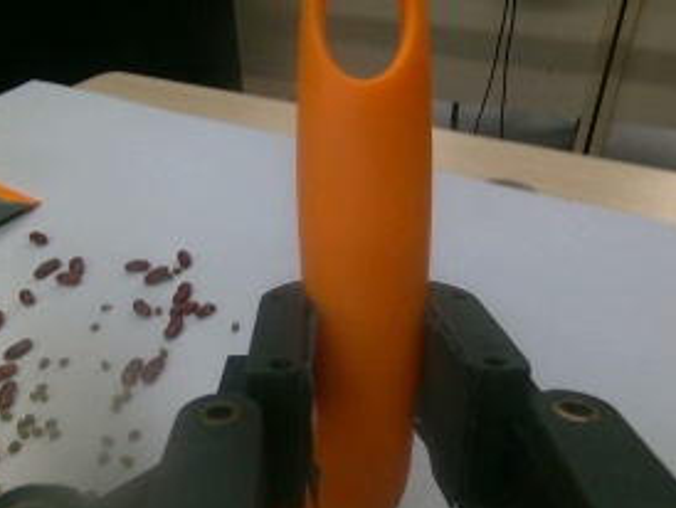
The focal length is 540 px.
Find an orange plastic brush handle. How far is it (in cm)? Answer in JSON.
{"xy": [363, 117], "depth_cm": 7.8}
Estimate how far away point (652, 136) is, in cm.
124.7
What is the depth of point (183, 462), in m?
0.060
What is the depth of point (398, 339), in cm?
9.0
